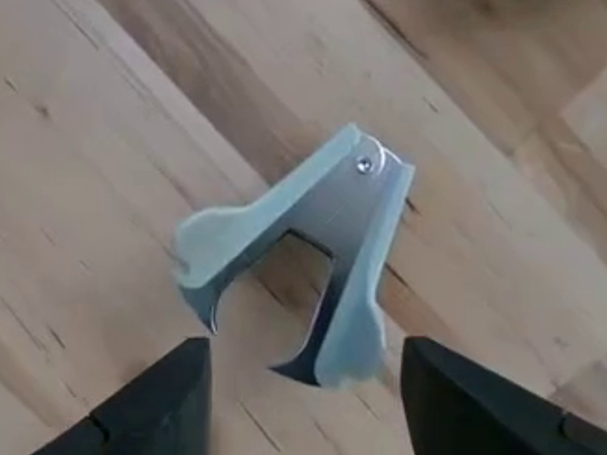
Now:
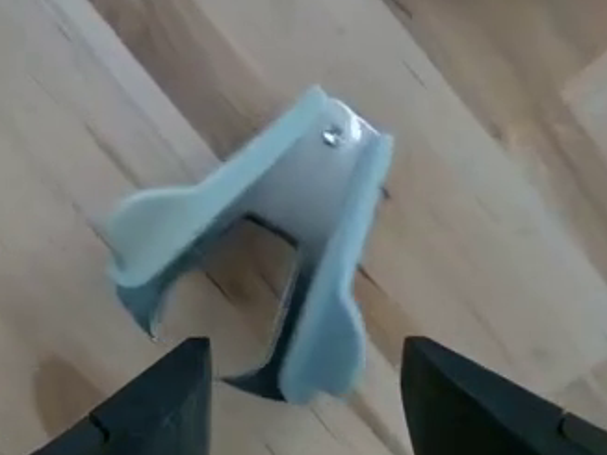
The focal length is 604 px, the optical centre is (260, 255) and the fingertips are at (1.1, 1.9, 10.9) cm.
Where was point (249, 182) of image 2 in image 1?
[292, 204]
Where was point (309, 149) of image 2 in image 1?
[343, 176]
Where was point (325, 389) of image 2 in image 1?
[354, 376]
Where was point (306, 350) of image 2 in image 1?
[336, 343]
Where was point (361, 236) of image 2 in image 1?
[386, 248]
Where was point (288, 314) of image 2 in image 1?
[321, 313]
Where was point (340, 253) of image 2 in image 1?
[368, 262]
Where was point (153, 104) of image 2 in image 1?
[211, 144]
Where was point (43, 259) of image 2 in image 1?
[123, 274]
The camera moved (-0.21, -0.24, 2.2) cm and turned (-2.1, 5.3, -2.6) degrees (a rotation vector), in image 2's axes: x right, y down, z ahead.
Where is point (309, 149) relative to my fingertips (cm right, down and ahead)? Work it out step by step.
In image 1: (343, 176)
Lens distortion: small
With the camera's turn undone = (343, 176) rotated by (2.1, -5.3, 2.6) degrees = (291, 157)
Shift in x = 291 - 309 = -18 px
Pixels from centre = 291 - 260 = 31 px
Depth = (focal length * move right - pixels from centre * move ahead) / shift = (604 * (-0.21) - 31 * 2.2) / (-18) = (-126.84 - 68.2) / (-18) = -195.04 / (-18) = 10.8 cm
Right of the camera = (x - centre x) * depth / focal length = (309 - 260) * 10.8 / 604 = 0.9 cm
Down from the camera = (y - centre y) * depth / focal length = (149 - 255) * 10.8 / 604 = -1.9 cm
Offset = (right, down, depth) - fingertips = (0.9, -1.9, 10.8) - (1.1, 1.9, 10.9) = (-0.2, -3.8, -0.1) cm
Between the fingers? no
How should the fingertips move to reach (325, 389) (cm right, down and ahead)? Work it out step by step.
In image 1: (354, 376)
Lens distortion: small
With the camera's turn undone = (354, 376) rotated by (2.1, -5.3, 2.6) degrees = (292, 355)
Shift in y = 355 - 389 = -34 px
Pixels from centre = 355 - 255 = 100 px
Depth = (focal length * move down - pixels from centre * move ahead) / shift = (604 * (-0.24) - 100 * 2.2) / (-34) = (-144.96 - 220) / (-34) = -364.96 / (-34) = 10.7 cm
Right of the camera = (x - centre x) * depth / focal length = (325 - 260) * 10.7 / 604 = 1.2 cm
Down from the camera = (y - centre y) * depth / focal length = (389 - 255) * 10.7 / 604 = 2.4 cm
Offset = (right, down, depth) - fingertips = (1.2, 2.4, 10.7) - (1.1, 1.9, 10.9) = (0.1, 0.5, -0.2) cm
Between the fingers? yes
